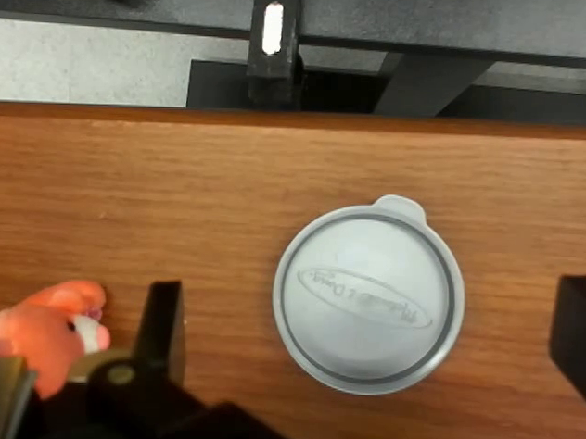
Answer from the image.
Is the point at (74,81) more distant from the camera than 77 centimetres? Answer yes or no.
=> yes
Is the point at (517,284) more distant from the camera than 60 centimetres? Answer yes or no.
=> no
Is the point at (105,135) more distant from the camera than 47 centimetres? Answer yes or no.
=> no
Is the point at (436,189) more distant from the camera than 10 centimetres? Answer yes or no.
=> yes
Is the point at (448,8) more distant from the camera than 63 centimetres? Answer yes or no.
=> no
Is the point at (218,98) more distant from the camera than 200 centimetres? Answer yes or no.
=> no
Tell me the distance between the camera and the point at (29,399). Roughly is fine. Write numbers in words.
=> ten centimetres
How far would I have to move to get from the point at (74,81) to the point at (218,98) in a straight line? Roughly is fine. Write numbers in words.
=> twenty-three centimetres
